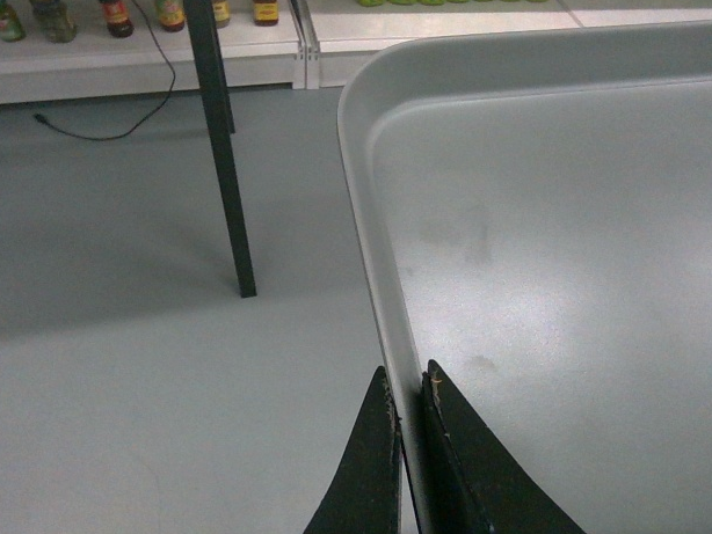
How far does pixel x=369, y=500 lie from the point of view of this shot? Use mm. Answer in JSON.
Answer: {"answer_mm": 63}
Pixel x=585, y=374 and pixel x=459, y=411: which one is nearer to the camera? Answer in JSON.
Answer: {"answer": "pixel x=459, y=411"}
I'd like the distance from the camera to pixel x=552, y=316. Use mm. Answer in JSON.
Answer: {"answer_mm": 109}
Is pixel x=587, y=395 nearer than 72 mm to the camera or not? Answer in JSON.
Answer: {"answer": false}
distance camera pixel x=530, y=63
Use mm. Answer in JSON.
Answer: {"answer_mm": 145}
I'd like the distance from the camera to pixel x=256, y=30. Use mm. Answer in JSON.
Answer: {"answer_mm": 1365}
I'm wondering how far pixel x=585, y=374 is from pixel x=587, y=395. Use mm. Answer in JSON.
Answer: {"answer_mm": 5}
